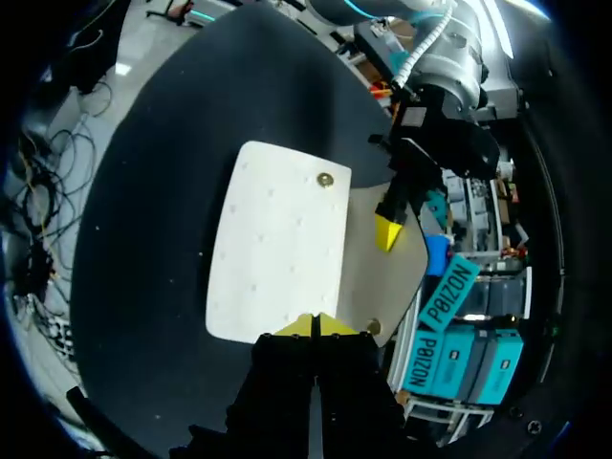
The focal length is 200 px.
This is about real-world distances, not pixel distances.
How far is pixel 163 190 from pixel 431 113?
0.279m

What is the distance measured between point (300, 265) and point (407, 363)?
982 mm

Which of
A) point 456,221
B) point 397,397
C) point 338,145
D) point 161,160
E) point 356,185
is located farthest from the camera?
point 456,221

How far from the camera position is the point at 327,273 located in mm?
202

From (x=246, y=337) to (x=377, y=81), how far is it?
330.8cm

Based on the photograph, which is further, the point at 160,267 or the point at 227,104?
the point at 227,104

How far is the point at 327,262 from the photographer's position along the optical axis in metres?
0.203

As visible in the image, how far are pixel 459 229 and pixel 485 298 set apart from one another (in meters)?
1.785

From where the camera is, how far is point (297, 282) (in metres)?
0.190

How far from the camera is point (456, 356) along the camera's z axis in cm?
65.3

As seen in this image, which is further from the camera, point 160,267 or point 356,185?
point 356,185

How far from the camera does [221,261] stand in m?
0.169

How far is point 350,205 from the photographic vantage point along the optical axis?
266 mm

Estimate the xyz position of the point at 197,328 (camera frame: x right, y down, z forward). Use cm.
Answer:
(-13.4, 10.2, 18.3)

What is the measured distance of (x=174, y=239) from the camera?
0.175 metres

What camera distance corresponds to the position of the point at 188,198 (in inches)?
7.37

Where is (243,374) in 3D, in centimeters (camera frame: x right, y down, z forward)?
(-9.8, 18.5, 21.6)

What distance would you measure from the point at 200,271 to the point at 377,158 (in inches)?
20.56

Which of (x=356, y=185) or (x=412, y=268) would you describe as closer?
(x=412, y=268)

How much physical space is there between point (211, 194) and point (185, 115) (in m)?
0.111

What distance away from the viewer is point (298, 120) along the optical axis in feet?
1.025

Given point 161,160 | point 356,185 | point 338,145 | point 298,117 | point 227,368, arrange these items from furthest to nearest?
point 356,185, point 338,145, point 298,117, point 227,368, point 161,160

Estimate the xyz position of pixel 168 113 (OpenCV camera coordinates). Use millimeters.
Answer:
(-174, -146, 157)
